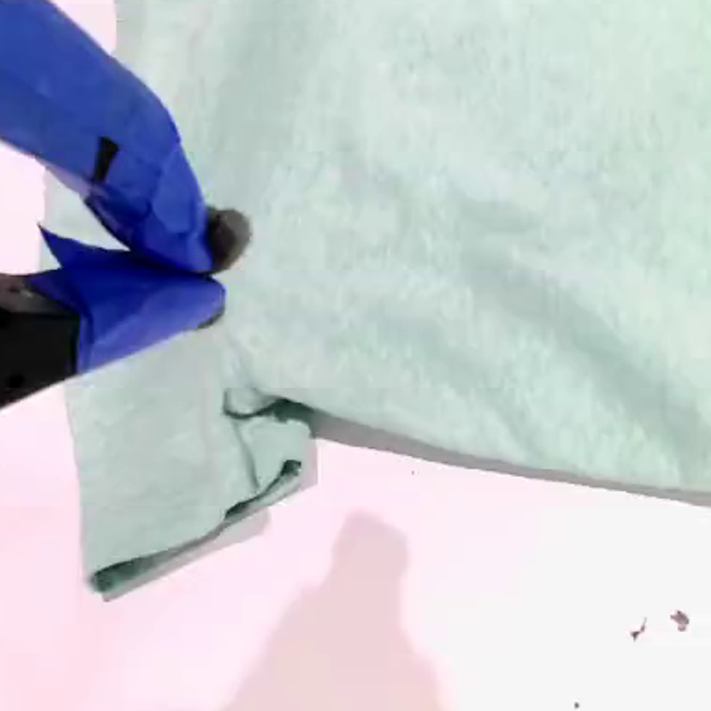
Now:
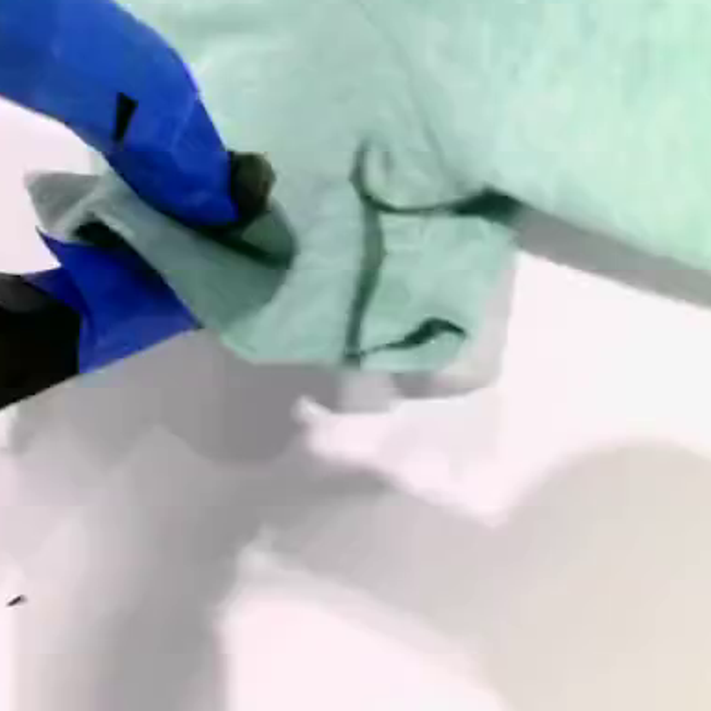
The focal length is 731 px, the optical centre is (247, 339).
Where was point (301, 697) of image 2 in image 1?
[149, 685]
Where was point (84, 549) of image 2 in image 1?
[10, 644]
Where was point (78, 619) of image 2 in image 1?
[8, 697]
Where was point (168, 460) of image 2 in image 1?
[62, 562]
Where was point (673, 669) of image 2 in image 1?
[316, 583]
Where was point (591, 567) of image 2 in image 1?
[276, 543]
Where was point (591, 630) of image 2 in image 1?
[281, 578]
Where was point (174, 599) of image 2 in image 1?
[70, 653]
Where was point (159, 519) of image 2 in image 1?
[58, 603]
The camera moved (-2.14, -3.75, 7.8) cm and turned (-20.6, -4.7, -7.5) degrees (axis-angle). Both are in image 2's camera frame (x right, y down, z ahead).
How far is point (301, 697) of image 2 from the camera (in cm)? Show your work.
Same point in image 1: (149, 685)
Lens distortion: small
Without the rotation = (149, 685) rotated by (20.6, 4.7, 7.5) degrees = (192, 388)
Shift in y = 388 - 697 = -309 px
Pixels from centre = 388 - 339 = 49 px
Depth = (focal length · move down - pixels from centre · move ahead) / shift = (731 · (-3.75) - 49 · 7.8) / (-309) = (-2741.25 - 382.2) / (-309) = -3123.45 / (-309) = 10.1 cm
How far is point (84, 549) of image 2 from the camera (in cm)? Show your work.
Same point in image 1: (10, 644)
Lens distortion: small
Without the rotation = (10, 644) rotated by (20.6, 4.7, 7.5) degrees = (71, 336)
Shift in y = 336 - 549 = -213 px
Pixels from centre = 336 - 339 = -3 px
Depth = (focal length · move down - pixels from centre · move ahead) / shift = (731 · (-3.75) - (-3) · 7.8) / (-213) = (-2741.25 - (-23.4)) / (-213) = -2717.85 / (-213) = 12.8 cm
